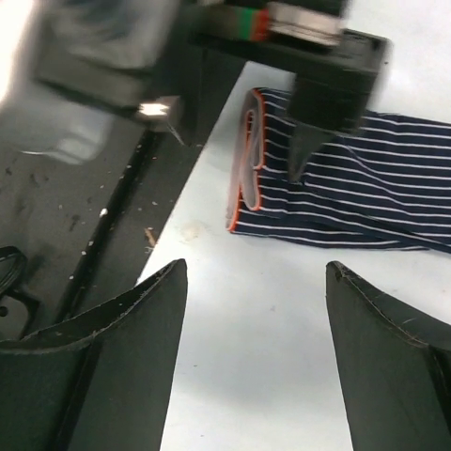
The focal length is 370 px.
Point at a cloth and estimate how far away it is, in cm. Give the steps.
Position in the image: (413, 183)
Opposite edges: (389, 249), (409, 118)
Size in the image = sqrt((409 - 389)**2 + (249 - 118)**2) = 133 px
Real size ~ 8.5 cm
Distance from the camera = focal length * real size / size in the image = 370 * 8.5 / 133 = 23.6 cm
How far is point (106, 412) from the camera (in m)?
0.072
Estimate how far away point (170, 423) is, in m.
0.232
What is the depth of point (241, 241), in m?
0.236
